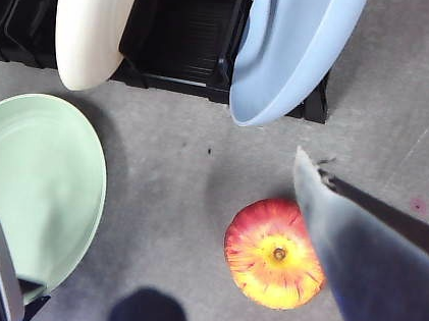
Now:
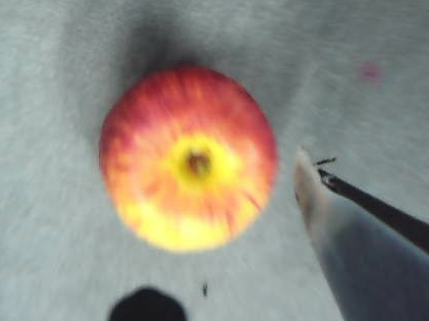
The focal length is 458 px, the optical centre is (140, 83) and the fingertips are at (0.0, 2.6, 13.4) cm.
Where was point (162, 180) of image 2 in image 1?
[256, 260]
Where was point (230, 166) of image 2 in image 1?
[297, 254]
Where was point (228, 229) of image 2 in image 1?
[297, 293]
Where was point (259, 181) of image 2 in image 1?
[314, 264]
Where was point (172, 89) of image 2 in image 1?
[260, 209]
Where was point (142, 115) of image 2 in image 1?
[243, 223]
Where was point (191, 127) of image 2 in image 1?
[271, 230]
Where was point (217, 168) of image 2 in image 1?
[289, 256]
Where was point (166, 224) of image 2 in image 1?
[259, 287]
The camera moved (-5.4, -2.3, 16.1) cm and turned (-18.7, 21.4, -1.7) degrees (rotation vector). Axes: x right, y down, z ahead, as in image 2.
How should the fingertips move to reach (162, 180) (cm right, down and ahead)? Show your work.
In image 1: (256, 260)
Lens distortion: small
Corrected for the turn = (256, 260) rotated by (18.7, -21.4, 1.7) degrees = (76, 100)
Shift in x = 76 - 162 = -86 px
Pixels from centre = 76 - 140 = -64 px
Depth = (focal length × move right - pixels from centre × move ahead) / shift = (458 × (-5.4) - (-64) × 16.1) / (-86) = (-2473.2 - (-1030.4)) / (-86) = -1442.8 / (-86) = 16.8 cm
Right of the camera = (x - centre x) × depth / focal length = (162 - 140) × 16.8 / 458 = 0.8 cm
Down from the camera = (y - centre y) × depth / focal length = (180 - 83) × 16.8 / 458 = 3.6 cm
From the fingertips = (right, down, depth) - fingertips = (0.8, 3.6, 16.8) - (0.0, 2.6, 13.4) = (0.8, 1.0, 3.4) cm
If I closed now, would that point be between the fingertips? no
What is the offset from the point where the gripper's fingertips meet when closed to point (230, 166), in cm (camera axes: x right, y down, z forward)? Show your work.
In image 1: (297, 254)
Lens distortion: small
Corrected for the turn = (297, 254) rotated by (18.7, -21.4, 1.7) degrees = (112, 93)
Shift in x = 112 - 230 = -118 px
Pixels from centre = 112 - 140 = -28 px
Depth = (focal length × move right - pixels from centre × move ahead) / shift = (458 × (-5.4) - (-28) × 16.1) / (-118) = (-2473.2 - (-450.8)) / (-118) = -2022.4 / (-118) = 17.1 cm
Right of the camera = (x - centre x) × depth / focal length = (230 - 140) × 17.1 / 458 = 3.4 cm
Down from the camera = (y - centre y) × depth / focal length = (166 - 83) × 17.1 / 458 = 3.1 cm
From the fingertips = (right, down, depth) - fingertips = (3.4, 3.1, 17.1) - (0.0, 2.6, 13.4) = (3.4, 0.5, 3.7) cm
If I closed now, would that point be between the fingertips? no
